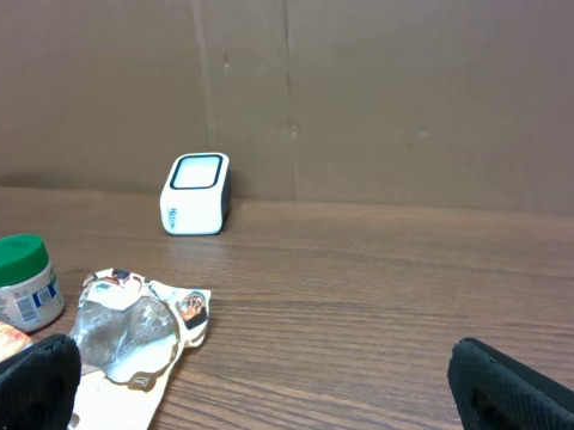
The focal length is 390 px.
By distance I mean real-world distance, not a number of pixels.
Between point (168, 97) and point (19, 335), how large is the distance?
43.9 centimetres

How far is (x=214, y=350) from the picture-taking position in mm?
350

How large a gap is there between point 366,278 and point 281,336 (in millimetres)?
129

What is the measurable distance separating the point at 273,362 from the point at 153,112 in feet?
1.65

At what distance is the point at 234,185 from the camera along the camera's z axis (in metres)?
0.68

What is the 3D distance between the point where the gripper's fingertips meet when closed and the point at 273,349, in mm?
268

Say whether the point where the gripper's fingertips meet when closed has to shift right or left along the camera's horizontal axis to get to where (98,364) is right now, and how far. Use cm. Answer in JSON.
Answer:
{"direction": "left", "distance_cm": 15.1}

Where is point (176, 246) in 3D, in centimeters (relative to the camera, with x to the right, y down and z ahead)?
(-15.3, 4.4, 53.0)

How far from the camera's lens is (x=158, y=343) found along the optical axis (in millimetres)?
341

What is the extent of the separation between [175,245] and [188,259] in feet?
0.16

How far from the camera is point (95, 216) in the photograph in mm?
642

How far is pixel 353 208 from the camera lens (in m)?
0.61

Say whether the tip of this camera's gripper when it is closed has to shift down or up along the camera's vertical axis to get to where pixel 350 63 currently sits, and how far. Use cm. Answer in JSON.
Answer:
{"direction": "up", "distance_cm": 24.8}

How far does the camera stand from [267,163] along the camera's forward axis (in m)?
0.65

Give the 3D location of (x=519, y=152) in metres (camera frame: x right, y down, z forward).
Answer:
(0.317, -0.086, 0.543)

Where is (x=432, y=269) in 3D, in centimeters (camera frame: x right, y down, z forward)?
(16.6, 6.2, 45.3)

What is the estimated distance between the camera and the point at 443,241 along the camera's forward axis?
1.667 ft

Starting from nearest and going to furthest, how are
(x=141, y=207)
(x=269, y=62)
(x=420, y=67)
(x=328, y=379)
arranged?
(x=328, y=379) → (x=420, y=67) → (x=269, y=62) → (x=141, y=207)

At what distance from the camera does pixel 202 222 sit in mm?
549

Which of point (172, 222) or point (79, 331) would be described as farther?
point (172, 222)

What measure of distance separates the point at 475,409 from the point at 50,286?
1.359 ft

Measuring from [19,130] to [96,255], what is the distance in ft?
1.47

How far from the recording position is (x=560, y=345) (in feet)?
1.11

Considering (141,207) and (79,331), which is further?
(141,207)

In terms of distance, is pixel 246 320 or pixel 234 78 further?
pixel 234 78

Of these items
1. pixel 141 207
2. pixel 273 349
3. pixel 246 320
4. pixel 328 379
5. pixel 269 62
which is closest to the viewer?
pixel 328 379

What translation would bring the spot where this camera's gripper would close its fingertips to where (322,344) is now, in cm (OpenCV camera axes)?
(3.7, 8.3, 25.8)
